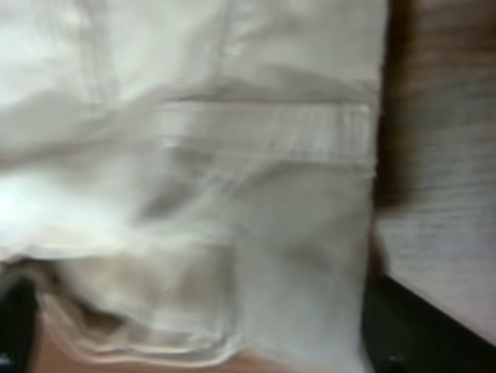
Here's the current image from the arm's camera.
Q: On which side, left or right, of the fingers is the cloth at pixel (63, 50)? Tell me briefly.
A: Looks like left.
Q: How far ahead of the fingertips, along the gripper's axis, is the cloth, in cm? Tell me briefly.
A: Looks like 8 cm.
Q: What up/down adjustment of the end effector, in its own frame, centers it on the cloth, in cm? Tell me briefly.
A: Estimate: 3 cm up.
